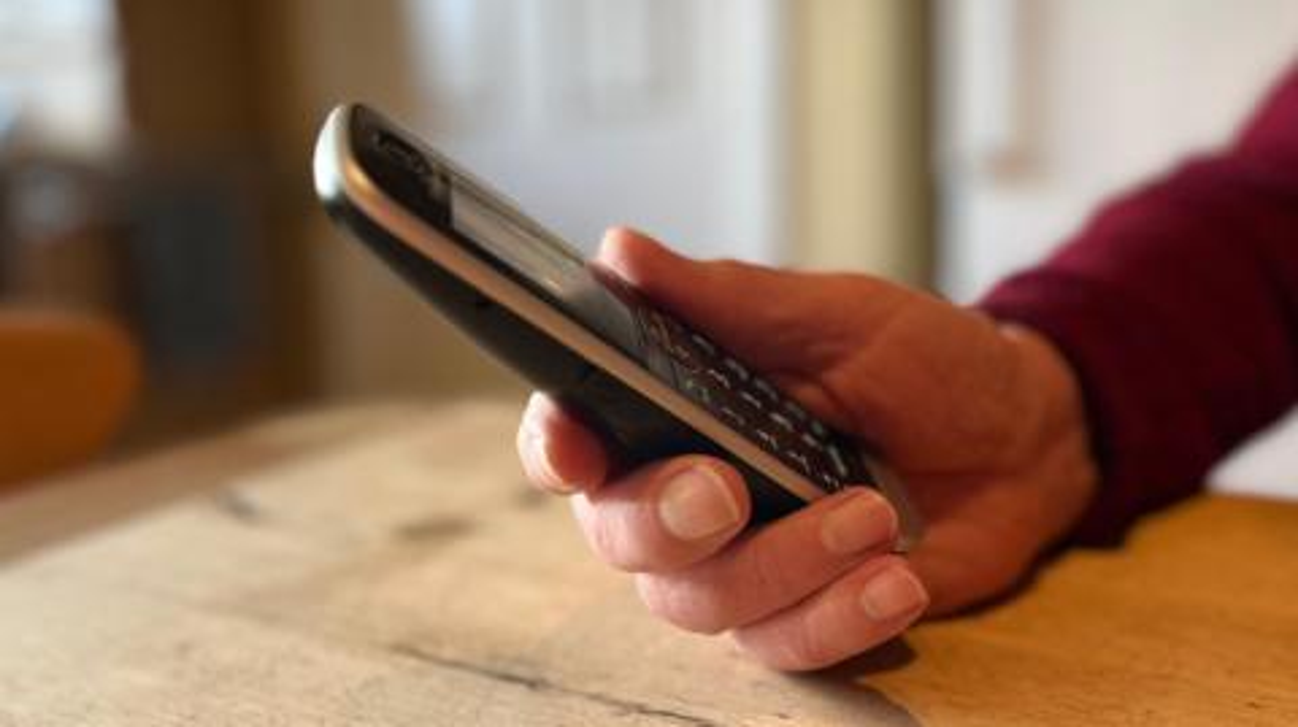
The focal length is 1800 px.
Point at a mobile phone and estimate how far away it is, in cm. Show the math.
Pixel: (580, 322)
Opposite edges: (320, 149), (904, 544)
Apparent size = √((904 − 320)² + (544 − 149)²) = 705 px
Physical size ≈ 10.8 cm
Distance = focal length × physical size ÷ apparent size = 1800 × 10.8 ÷ 705 = 27.6 cm
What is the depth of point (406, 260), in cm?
25.9
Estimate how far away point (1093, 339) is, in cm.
37.6
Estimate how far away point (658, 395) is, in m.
0.28
